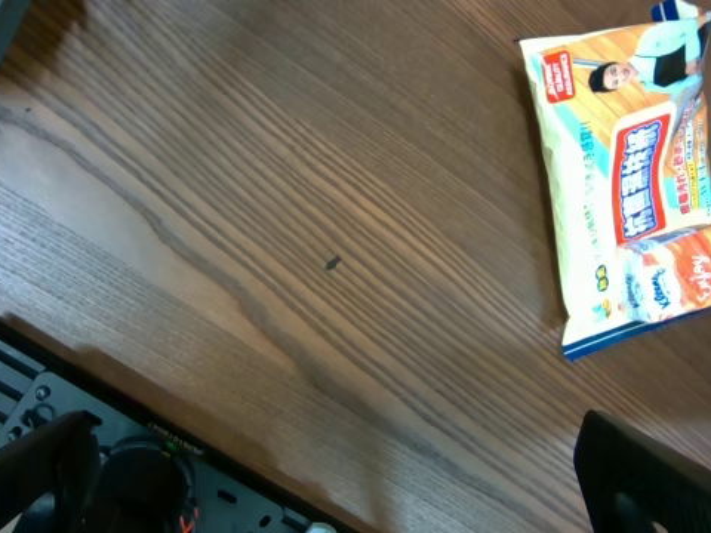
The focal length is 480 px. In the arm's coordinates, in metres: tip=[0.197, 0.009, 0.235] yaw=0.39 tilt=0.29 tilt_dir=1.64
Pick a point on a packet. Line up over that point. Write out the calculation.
Packet: at (613, 79)
Going straight down, the gripper lands at: (304, 250)
Offset right in the image ≈ 0.185 m
Offset up in the image ≈ 0.110 m
Image right, in the arm's axes = (cos(yaw), sin(yaw)) = (cos(0.39), sin(0.39)) = (0.925, 0.380)
Image up, in the arm's axes = (-sin(yaw), cos(yaw)) = (-0.380, 0.925)
Move = offset right * image right + offset up * image up = 0.185 * (0.925, 0.380) + 0.110 * (-0.380, 0.925) = (0.129, 0.172) m
Goal = tip + move = (0.197, 0.009) + (0.129, 0.172) = (0.326, 0.181) m
Distance to move = sqrt(0.129^2 + 0.172^2) = 0.215 m
Already lined up (within 0.02 m)? 0.215 >= 0.02, so no
